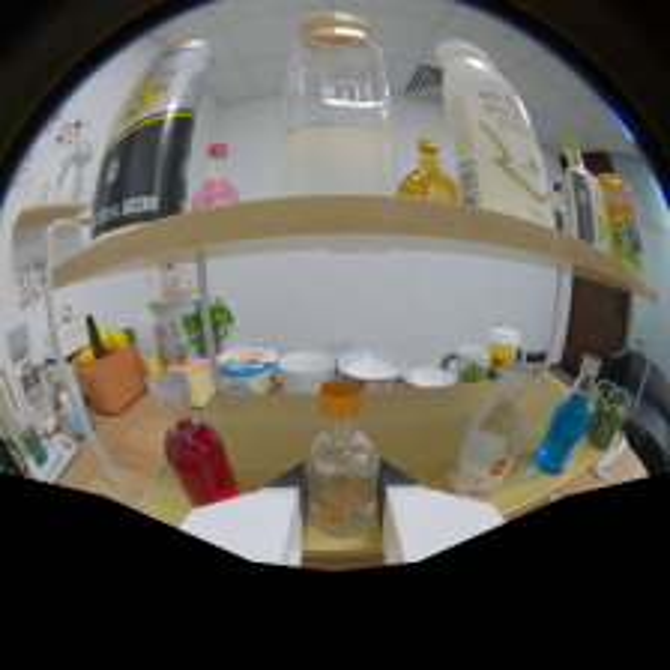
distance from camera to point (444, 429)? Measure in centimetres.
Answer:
22.3 cm
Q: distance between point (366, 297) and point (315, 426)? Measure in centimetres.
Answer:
175.8 cm
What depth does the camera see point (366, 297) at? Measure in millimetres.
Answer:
1937 mm
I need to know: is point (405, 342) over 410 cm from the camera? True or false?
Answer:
False
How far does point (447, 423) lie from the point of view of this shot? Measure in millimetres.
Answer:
231 mm
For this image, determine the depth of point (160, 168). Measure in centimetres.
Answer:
7.5 cm
